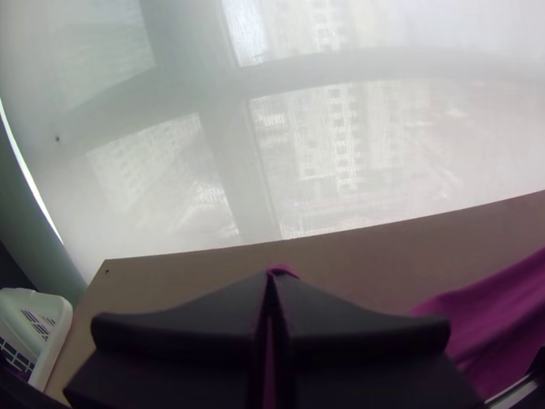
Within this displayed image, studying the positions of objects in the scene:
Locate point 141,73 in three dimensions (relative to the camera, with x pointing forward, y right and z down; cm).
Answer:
(35.9, -22.0, -22.3)

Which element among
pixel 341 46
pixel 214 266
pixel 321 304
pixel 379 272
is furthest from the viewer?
pixel 341 46

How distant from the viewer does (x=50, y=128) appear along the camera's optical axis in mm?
399

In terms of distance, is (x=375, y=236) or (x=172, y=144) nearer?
(x=375, y=236)

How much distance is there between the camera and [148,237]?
54.1 centimetres

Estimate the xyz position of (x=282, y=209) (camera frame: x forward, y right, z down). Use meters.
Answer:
(0.503, 0.020, 0.009)

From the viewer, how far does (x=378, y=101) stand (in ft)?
1.29

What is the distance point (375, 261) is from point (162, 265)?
24.6cm

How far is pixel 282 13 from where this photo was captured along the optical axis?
1.050 feet

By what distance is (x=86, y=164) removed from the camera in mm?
447

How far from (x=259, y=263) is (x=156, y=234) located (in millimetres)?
358

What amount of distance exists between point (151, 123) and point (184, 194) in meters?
0.15

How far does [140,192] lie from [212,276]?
0.31 m

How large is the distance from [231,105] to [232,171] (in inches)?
4.72

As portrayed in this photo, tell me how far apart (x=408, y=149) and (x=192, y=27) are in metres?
0.43

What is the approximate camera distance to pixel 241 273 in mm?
263

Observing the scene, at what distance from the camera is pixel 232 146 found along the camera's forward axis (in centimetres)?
43.8

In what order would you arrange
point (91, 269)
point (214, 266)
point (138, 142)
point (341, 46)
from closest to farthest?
point (214, 266) < point (341, 46) < point (138, 142) < point (91, 269)

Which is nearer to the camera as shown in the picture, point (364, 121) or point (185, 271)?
point (185, 271)

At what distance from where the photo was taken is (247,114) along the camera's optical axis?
1.345ft

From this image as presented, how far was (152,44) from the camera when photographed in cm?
33.4

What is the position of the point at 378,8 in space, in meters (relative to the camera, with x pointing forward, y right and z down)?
(0.306, 0.171, -0.315)

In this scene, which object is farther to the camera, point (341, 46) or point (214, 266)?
point (341, 46)
